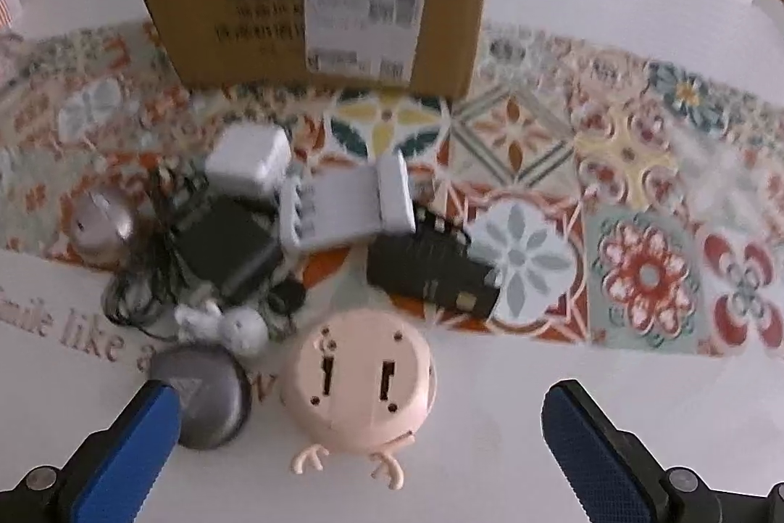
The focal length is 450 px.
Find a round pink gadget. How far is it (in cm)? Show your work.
Position in the image: (359, 384)
Edge pixels: (282, 383), (430, 406)
Size in pixels = sqrt((430 - 282)^2 + (406 - 383)^2) = 150 px
True size: about 6.7 cm
Depth = focal length * true size / size in pixels = 450 * 6.7 / 150 = 20.1 cm
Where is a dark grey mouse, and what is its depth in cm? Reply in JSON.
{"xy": [210, 384], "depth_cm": 20.1}
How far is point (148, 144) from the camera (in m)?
0.314
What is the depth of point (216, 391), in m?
0.199
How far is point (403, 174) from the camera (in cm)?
24.4
